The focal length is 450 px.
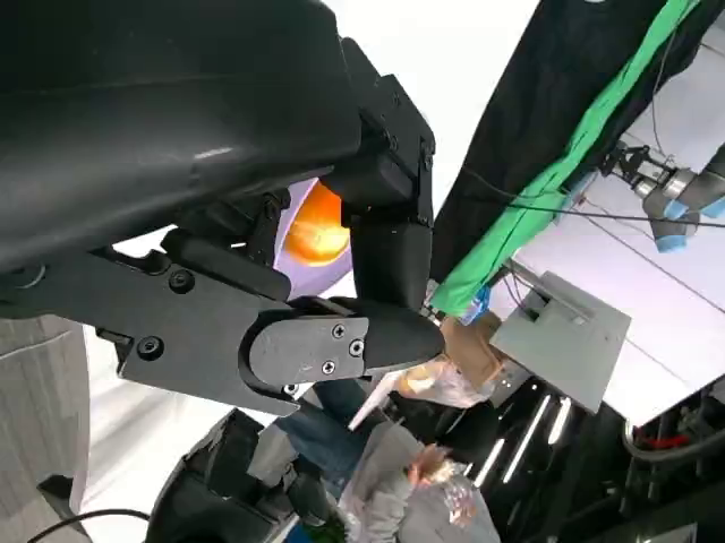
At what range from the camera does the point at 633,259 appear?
1.97 meters

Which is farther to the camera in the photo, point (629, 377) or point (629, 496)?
point (629, 496)

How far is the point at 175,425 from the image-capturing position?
42.9 cm

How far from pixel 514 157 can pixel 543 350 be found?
753 mm

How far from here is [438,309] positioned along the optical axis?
40.62 inches

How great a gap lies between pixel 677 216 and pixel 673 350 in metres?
1.10

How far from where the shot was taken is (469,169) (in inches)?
33.85

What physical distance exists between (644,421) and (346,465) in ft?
5.41

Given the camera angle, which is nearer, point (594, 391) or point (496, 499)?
point (594, 391)

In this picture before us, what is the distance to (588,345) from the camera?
1.41 meters

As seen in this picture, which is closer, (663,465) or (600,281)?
(600,281)

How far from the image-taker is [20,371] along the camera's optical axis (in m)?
1.08

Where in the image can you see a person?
[398, 475]

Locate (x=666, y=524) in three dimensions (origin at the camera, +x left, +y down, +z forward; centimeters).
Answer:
(-223.7, 189.7, 331.1)

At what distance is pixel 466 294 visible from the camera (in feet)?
3.37

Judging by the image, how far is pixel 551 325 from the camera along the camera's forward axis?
1435 millimetres

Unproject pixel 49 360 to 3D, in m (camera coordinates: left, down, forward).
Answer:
(0.819, 0.225, 1.132)

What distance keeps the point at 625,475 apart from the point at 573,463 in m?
0.48

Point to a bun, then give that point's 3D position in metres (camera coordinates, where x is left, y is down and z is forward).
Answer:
(315, 232), at (0.041, -0.032, 0.347)
